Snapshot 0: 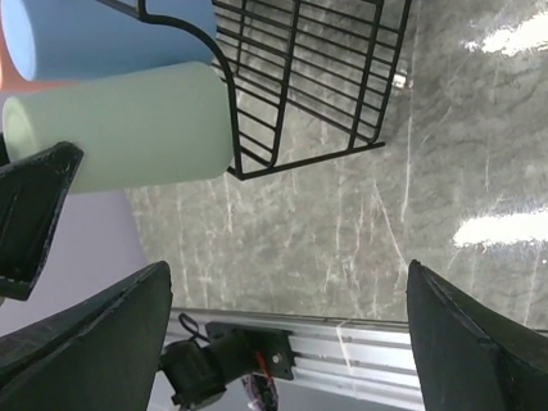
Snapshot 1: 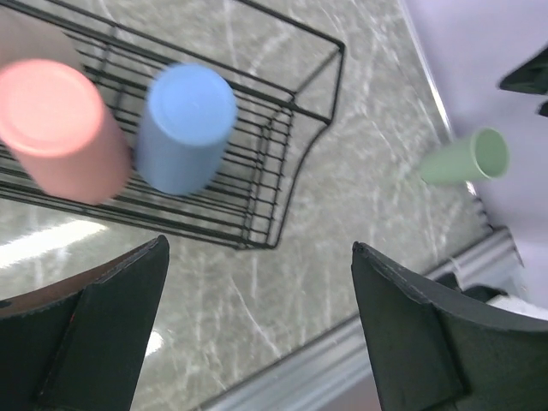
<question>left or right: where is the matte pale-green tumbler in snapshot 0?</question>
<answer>left</answer>
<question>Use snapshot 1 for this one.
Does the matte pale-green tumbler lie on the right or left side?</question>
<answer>right</answer>
